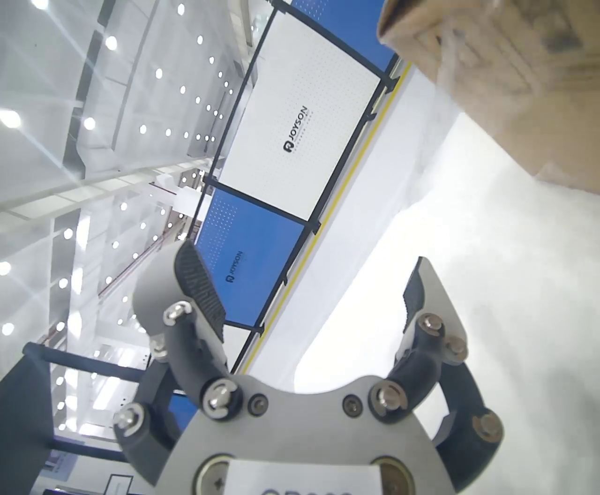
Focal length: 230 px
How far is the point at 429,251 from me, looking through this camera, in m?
approx. 0.232 m

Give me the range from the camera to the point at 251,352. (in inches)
approx. 106.3 in

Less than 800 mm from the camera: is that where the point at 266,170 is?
no

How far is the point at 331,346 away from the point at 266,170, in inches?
approx. 75.5 in

